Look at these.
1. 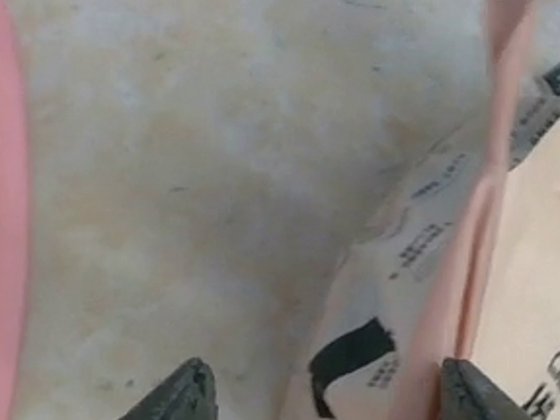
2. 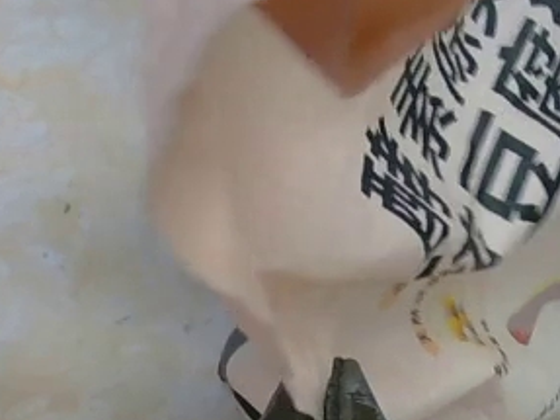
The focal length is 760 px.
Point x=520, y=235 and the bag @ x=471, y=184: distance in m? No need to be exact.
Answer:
Just about 0.02 m.
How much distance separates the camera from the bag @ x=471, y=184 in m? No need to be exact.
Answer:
0.16 m or so.
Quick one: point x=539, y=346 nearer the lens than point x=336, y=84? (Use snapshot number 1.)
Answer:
Yes
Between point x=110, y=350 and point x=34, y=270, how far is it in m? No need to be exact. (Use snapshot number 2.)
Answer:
They're about 0.06 m apart.
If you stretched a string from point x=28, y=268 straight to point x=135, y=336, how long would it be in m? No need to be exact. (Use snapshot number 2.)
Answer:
Straight line: 0.07 m.
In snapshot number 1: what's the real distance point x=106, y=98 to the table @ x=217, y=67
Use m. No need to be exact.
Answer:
0.06 m
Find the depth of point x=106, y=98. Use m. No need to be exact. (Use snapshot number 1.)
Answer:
Its depth is about 0.41 m.
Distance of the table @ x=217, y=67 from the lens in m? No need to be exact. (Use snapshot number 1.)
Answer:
It's roughly 0.42 m from the lens.
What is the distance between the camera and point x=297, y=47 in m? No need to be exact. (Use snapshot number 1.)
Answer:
Maybe 0.43 m.
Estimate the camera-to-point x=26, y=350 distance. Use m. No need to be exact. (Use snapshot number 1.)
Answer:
The camera is 0.37 m from point x=26, y=350.
